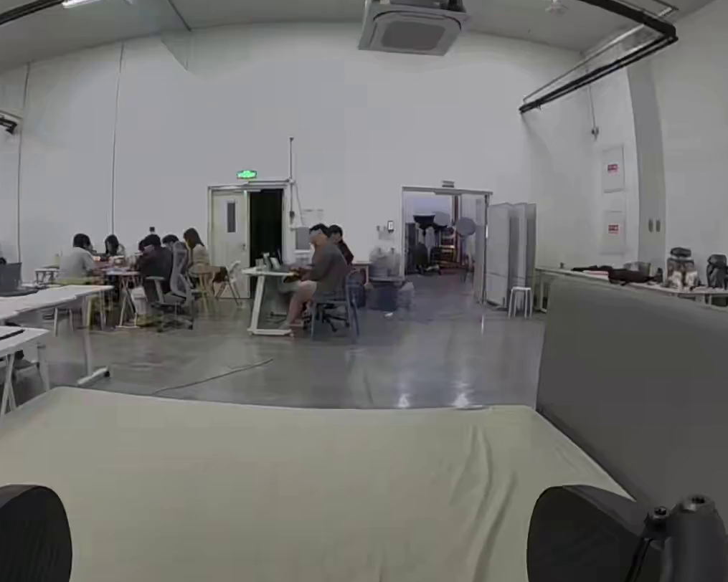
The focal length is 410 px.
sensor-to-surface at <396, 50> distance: 4.07 meters
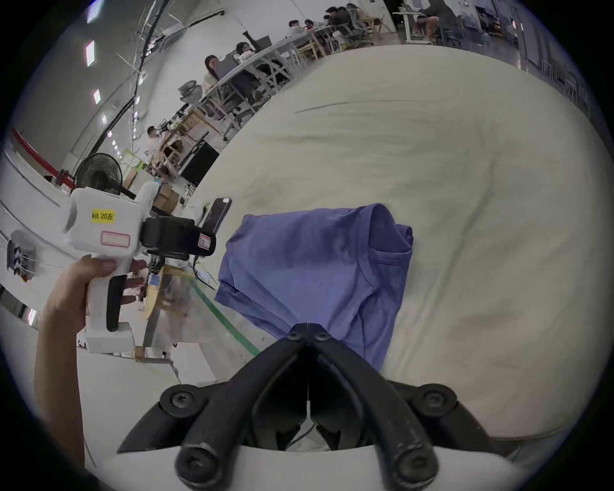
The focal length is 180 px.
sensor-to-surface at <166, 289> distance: 1.39 meters
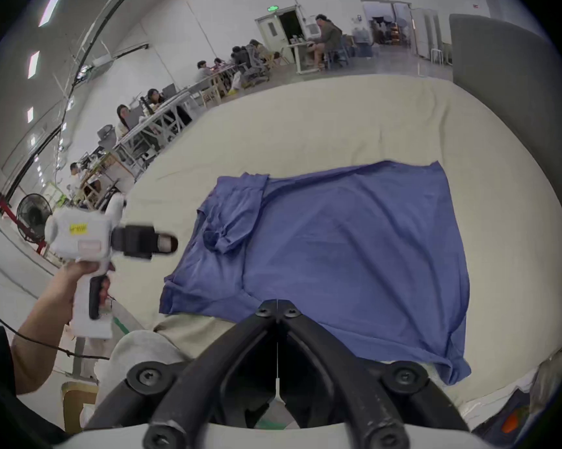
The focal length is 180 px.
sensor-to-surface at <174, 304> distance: 0.31 meters
